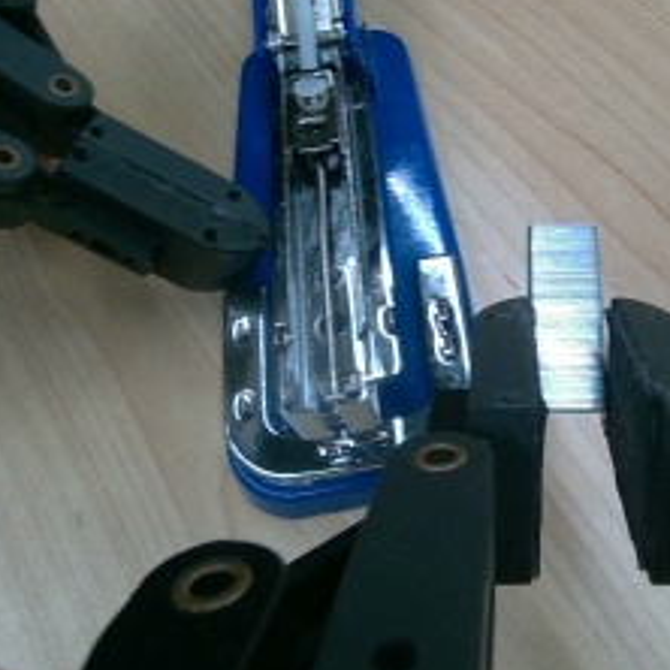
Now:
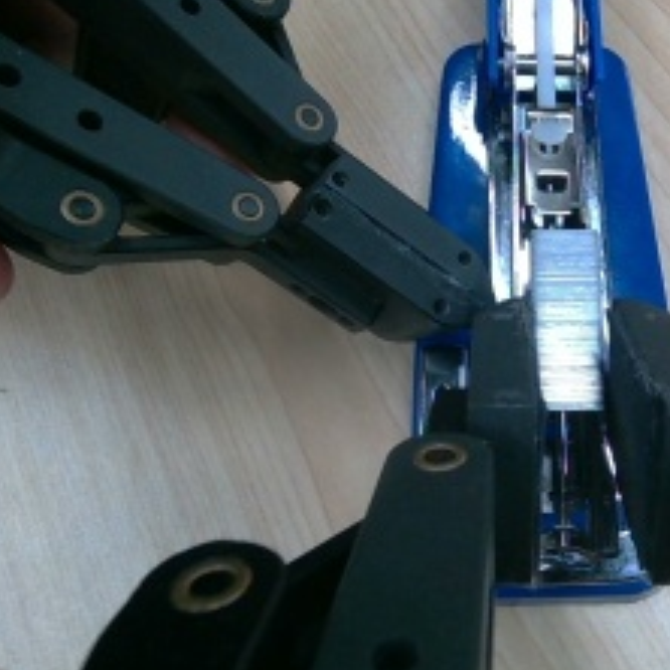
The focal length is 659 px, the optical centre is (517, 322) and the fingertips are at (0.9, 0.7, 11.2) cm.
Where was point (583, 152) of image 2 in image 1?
[344, 100]
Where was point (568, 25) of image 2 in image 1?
[327, 6]
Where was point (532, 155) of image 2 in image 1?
[297, 110]
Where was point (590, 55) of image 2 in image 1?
[344, 23]
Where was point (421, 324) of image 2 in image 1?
[202, 257]
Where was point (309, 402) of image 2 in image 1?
[138, 368]
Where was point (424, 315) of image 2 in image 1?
[196, 245]
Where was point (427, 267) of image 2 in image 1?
[193, 202]
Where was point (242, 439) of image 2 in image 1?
[76, 410]
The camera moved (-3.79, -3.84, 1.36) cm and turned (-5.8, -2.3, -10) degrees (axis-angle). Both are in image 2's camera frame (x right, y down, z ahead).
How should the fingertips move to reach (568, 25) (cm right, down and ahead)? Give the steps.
Same point in image 1: (327, 6)
Lens distortion: small
With the camera's turn undone = (327, 6) rotated by (5.8, 2.3, 10) degrees = (411, -105)
Parallax in x = 411 − 568 = -157 px
Pixels from centre = 411 − 517 = -106 px
Depth = (focal length × move right − pixels from centre × move ahead) ÷ parallax = (659 × (-3.79) − (-106) × 1.36) ÷ (-157) = (-2497.61 − (-144.16)) ÷ (-157) = -2353.45 ÷ (-157) = 15.0 cm
Right of the camera = (x − centre x) × depth ÷ focal length = (568 − 517) × 15.0 ÷ 659 = 1.2 cm
Down from the camera = (y − centre y) × depth ÷ focal length = (25 − 322) × 15.0 ÷ 659 = -6.8 cm
From the fingertips = (right, down, depth) − fingertips = (1.2, -6.8, 15.0) − (0.9, 0.7, 11.2) = (0.3, -7.5, 3.8) cm
Between the fingers? no
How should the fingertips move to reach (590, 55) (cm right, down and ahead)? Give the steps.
Same point in image 1: (344, 23)
Lens distortion: small
With the camera's turn undone = (344, 23) rotated by (5.8, 2.3, 10) degrees = (426, -83)
Parallax in x = 426 − 590 = -164 px
Pixels from centre = 426 − 517 = -91 px
Depth = (focal length × move right − pixels from centre × move ahead) ÷ parallax = (659 × (-3.79) − (-91) × 1.36) ÷ (-164) = (-2497.61 − (-123.76)) ÷ (-164) = -2373.85 ÷ (-164) = 14.5 cm
Right of the camera = (x − centre x) × depth ÷ focal length = (590 − 517) × 14.5 ÷ 659 = 1.6 cm
Down from the camera = (y − centre y) × depth ÷ focal length = (55 − 322) × 14.5 ÷ 659 = -5.9 cm
From the fingertips = (right, down, depth) − fingertips = (1.6, -5.9, 14.5) − (0.9, 0.7, 11.2) = (0.7, -6.6, 3.3) cm
Between the fingers? no
